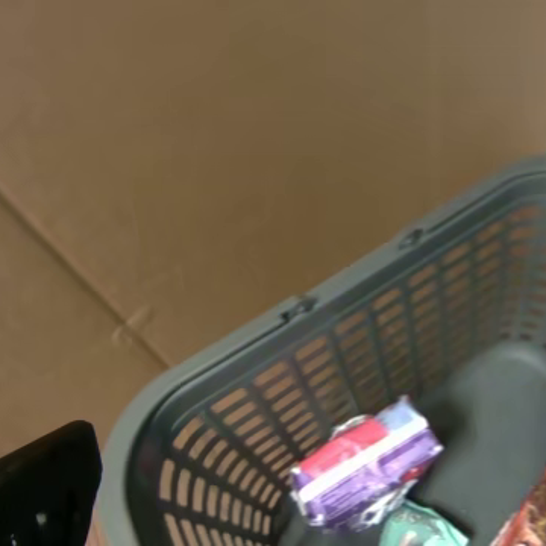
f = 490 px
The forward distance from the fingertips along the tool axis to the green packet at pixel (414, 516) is 0.242m.
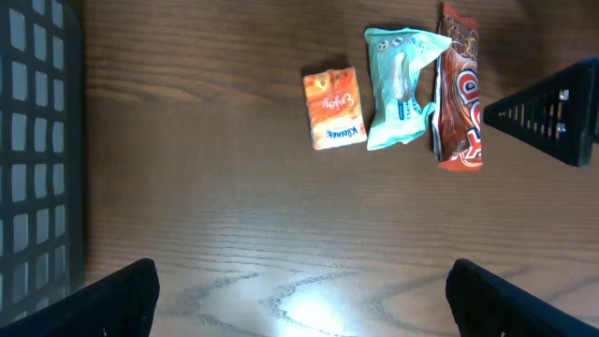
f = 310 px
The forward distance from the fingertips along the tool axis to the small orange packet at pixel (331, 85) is 0.230m.
